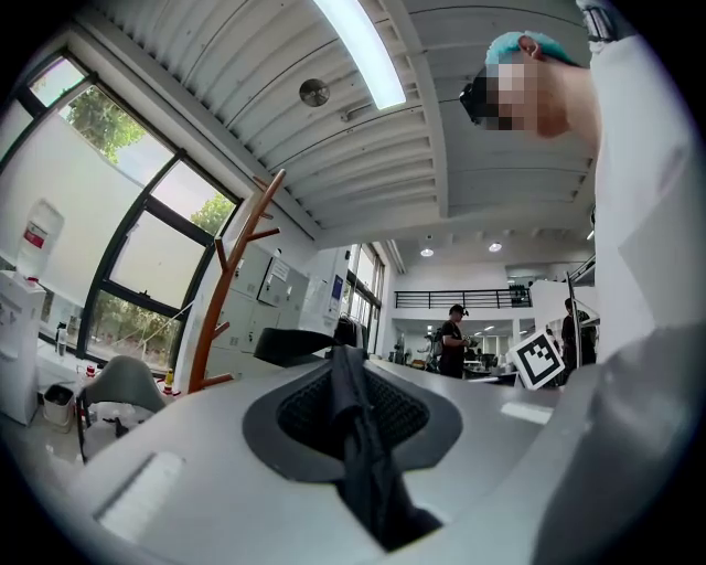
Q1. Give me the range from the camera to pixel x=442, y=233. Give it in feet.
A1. 6.6 ft

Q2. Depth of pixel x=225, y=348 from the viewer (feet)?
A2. 3.4 ft

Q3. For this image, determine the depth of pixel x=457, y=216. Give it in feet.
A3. 5.8 ft

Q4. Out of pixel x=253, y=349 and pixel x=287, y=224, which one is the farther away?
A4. pixel x=287, y=224

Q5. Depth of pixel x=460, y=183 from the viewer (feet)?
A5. 5.0 ft

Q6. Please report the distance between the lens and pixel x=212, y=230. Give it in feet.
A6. 5.1 ft

